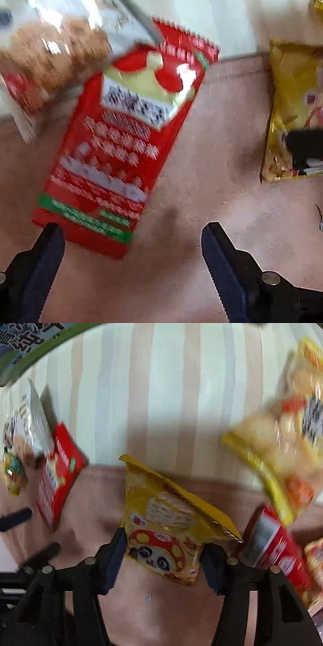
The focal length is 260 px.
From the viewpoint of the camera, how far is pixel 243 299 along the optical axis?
0.065 metres

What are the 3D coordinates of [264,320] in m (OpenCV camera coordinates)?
(0.027, 0.040, 0.055)

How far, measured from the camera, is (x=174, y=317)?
0.632 feet

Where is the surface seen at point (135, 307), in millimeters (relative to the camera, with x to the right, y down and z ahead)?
(-18, 115, 186)

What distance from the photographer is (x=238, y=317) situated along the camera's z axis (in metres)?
0.064

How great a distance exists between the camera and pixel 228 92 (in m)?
0.176

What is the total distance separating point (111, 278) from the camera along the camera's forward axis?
179 mm

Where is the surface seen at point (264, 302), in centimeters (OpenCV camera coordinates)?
(3.0, 3.9, 6.2)

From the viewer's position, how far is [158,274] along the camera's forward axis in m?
0.184

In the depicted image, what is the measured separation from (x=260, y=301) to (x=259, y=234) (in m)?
0.139

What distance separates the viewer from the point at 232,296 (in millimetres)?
72

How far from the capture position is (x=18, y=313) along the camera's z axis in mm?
57

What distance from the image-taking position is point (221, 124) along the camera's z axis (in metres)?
0.178
